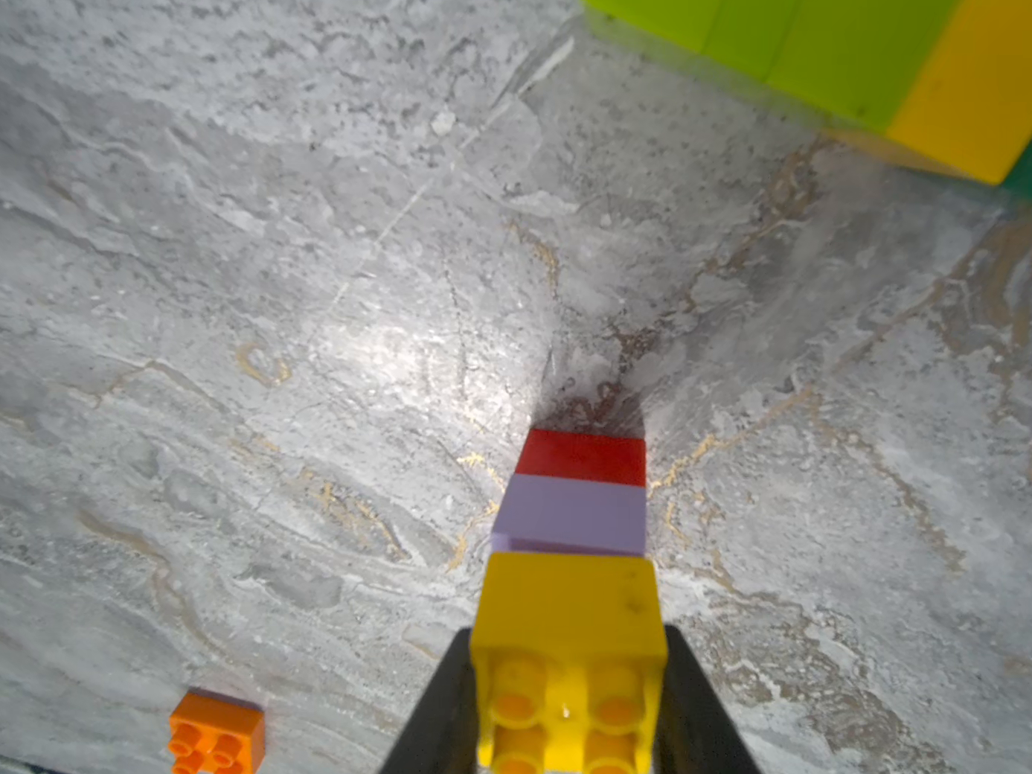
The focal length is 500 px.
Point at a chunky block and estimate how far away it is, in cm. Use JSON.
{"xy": [566, 637], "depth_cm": 8.1}
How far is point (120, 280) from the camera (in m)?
0.120
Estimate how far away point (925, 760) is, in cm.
17.7
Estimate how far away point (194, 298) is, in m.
0.120
